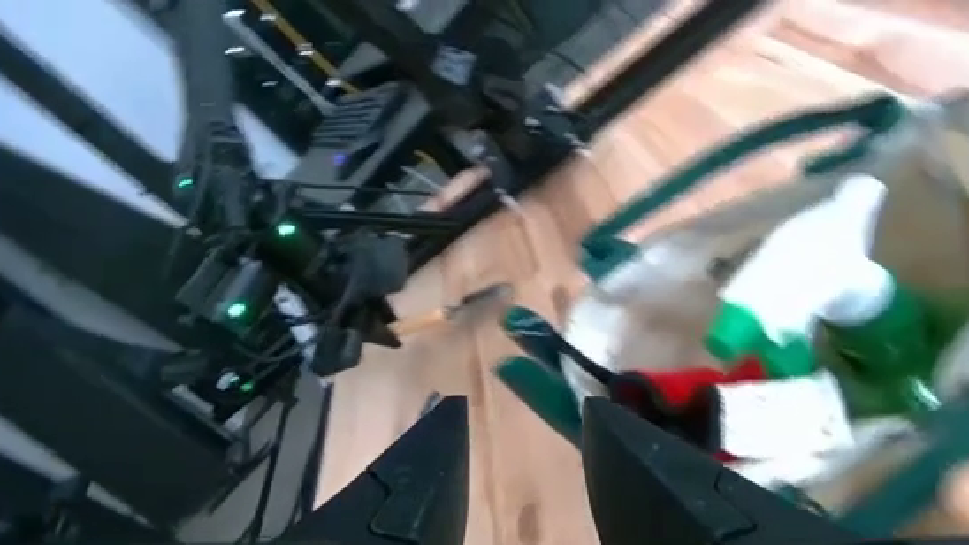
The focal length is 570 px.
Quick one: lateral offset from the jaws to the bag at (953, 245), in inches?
Just about 6.9 in to the right.
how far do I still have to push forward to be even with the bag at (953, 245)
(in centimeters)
12.2 cm or so.
